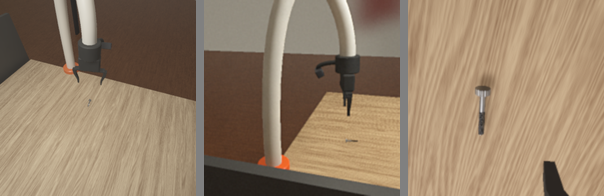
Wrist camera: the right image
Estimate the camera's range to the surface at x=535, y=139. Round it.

24 centimetres

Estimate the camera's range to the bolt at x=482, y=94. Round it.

22 centimetres

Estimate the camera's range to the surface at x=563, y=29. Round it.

21 centimetres

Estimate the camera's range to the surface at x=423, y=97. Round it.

24 centimetres

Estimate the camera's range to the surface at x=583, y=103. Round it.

23 centimetres

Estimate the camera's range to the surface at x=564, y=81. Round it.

22 centimetres

